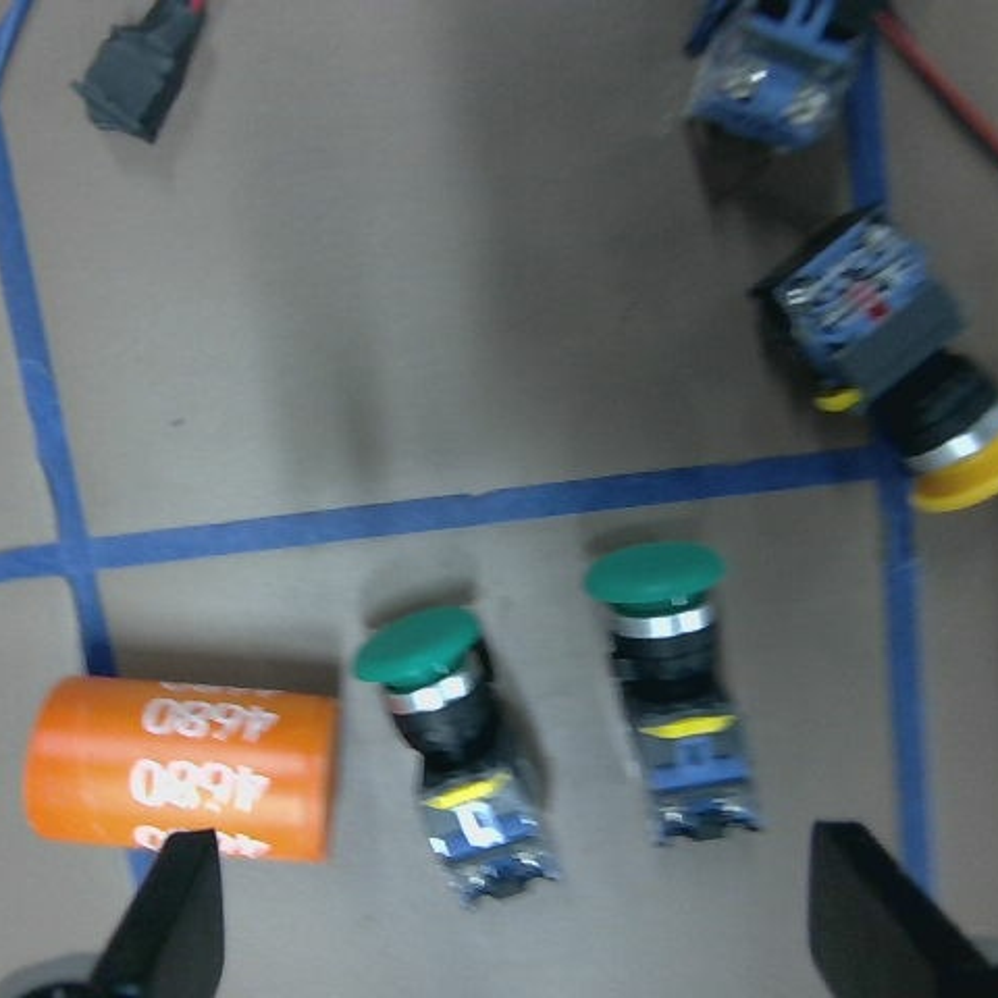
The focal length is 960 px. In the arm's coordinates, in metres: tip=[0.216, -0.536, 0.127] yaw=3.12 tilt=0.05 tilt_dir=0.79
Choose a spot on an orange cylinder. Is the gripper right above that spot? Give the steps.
Orange cylinder: pixel (138, 759)
Going straight down, the gripper lands at: (491, 626)
Error right in the picture ≈ -0.095 m
Error up in the picture ≈ -0.024 m
Picture right, in the arm's axes = (cos(yaw), sin(yaw)) = (cos(3.12), sin(3.12)) = (-1.000, 0.022)
Picture up, in the arm's axes = (-sin(yaw), cos(yaw)) = (-0.022, -1.000)
Move = error right * picture right + error up * picture up = -0.095 * (-1.000, 0.022) + (-0.024) * (-0.022, -1.000) = (0.096, 0.022) m
Goal = tip + move = (0.216, -0.536) + (0.096, 0.022) = (0.312, -0.514) m
Distance to move = sqrt(0.096^2 + 0.022^2) = 0.098 m
Lined up (within 0.02 m)? 0.098 >= 0.02, so no
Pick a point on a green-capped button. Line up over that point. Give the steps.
Green-capped button: pixel (423, 645)
Going straight down, the gripper lands at: (491, 626)
Error right in the picture ≈ -0.019 m
Error up in the picture ≈ 0.003 m
Picture right, in the arm's axes = (cos(yaw), sin(yaw)) = (cos(3.12), sin(3.12)) = (-1.000, 0.022)
Picture up, in the arm's axes = (-sin(yaw), cos(yaw)) = (-0.022, -1.000)
Move = error right * picture right + error up * picture up = -0.019 * (-1.000, 0.022) + 0.003 * (-0.022, -1.000) = (0.019, -0.003) m
Goal = tip + move = (0.216, -0.536) + (0.019, -0.003) = (0.235, -0.539) m
Distance to move = sqrt(0.019^2 + (-0.003)^2) = 0.019 m
Lined up before the move (within 0.02 m)? 0.019 < 0.02, so yes
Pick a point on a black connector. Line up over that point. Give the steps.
Black connector: pixel (127, 88)
Going straight down, the gripper lands at: (491, 626)
Error right in the picture ≈ -0.093 m
Error up in the picture ≈ 0.152 m
Picture right, in the arm's axes = (cos(yaw), sin(yaw)) = (cos(3.12), sin(3.12)) = (-1.000, 0.022)
Picture up, in the arm's axes = (-sin(yaw), cos(yaw)) = (-0.022, -1.000)
Move = error right * picture right + error up * picture up = -0.093 * (-1.000, 0.022) + 0.152 * (-0.022, -1.000) = (0.090, -0.154) m
Goal = tip + move = (0.216, -0.536) + (0.090, -0.154) = (0.306, -0.690) m
Distance to move = sqrt(0.090^2 + (-0.154)^2) = 0.178 m
Lined up before the move (within 0.02 m)? 0.178 >= 0.02, so no
